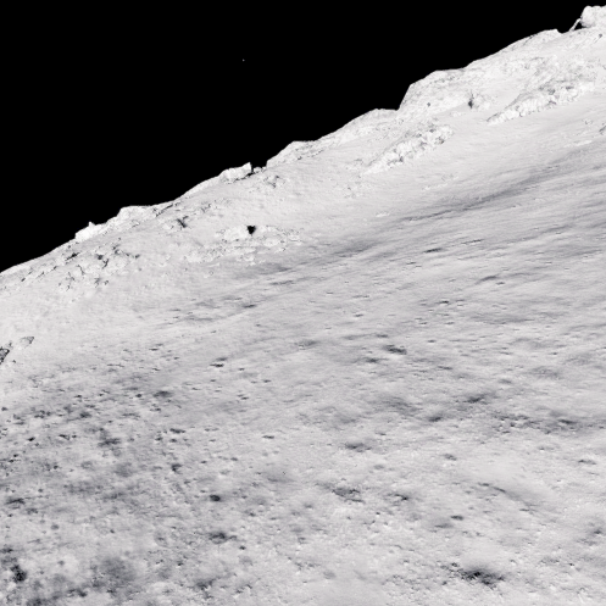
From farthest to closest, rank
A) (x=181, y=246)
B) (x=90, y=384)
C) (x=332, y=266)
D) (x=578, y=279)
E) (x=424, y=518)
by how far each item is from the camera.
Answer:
(x=181, y=246), (x=332, y=266), (x=90, y=384), (x=578, y=279), (x=424, y=518)

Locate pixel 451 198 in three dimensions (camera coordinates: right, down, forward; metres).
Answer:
(12.89, -9.08, 33.43)

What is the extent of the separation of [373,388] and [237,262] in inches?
896

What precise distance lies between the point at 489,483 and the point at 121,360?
66.4 feet

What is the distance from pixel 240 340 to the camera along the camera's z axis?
19.4 metres

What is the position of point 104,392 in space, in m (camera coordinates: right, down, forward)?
(-9.62, 4.31, 19.14)

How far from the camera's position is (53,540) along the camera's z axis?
10.8 metres

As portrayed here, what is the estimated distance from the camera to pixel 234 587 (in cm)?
821

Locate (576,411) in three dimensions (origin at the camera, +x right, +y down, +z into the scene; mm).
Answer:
(6877, 2724, 9674)

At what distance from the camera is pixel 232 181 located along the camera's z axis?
2148 inches

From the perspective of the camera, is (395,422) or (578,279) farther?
(578,279)

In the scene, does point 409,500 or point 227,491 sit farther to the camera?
point 227,491

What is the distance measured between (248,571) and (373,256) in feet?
65.0

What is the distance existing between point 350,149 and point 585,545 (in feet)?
175

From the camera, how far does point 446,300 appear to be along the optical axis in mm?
16466

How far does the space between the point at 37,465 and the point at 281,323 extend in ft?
37.0

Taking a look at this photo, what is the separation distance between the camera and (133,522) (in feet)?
34.6

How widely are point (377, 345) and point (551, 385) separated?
19.5 ft

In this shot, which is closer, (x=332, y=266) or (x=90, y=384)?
(x=90, y=384)

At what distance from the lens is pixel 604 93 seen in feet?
135

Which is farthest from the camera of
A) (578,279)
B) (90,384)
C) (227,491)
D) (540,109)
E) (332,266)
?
(540,109)

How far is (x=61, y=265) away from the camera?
42.6 m

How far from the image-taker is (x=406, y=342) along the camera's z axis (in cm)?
1464
